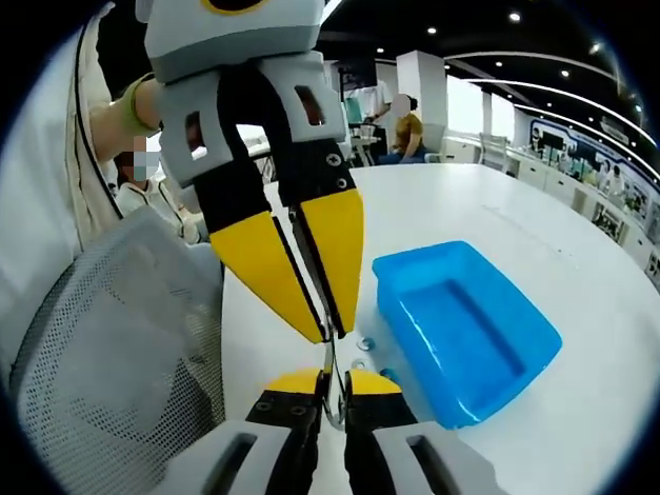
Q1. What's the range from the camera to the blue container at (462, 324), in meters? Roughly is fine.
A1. 0.19

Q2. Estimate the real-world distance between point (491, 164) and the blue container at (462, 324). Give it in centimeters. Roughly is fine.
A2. 297

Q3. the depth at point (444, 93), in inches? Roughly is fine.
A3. 117

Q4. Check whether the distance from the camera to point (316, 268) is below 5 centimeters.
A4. no

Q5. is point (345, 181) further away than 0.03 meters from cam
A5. yes

